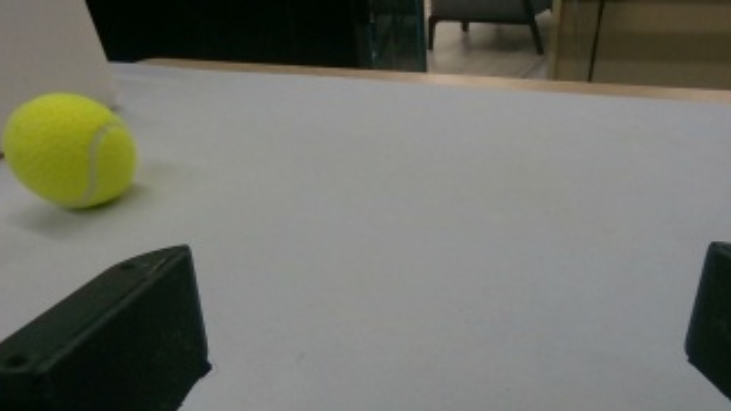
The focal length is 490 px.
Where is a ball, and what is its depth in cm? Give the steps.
Location: (66, 138)
Endpoints: (68, 95), (68, 206)
Apparent size = 206 − 95 = 111 px
Real size ≈ 6.3 cm
Distance from the camera = focal length × real size ÷ apparent size = 490 × 6.3 ÷ 111 = 27.8 cm
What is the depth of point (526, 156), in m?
0.315
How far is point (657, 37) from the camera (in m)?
1.361
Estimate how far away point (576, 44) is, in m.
1.470
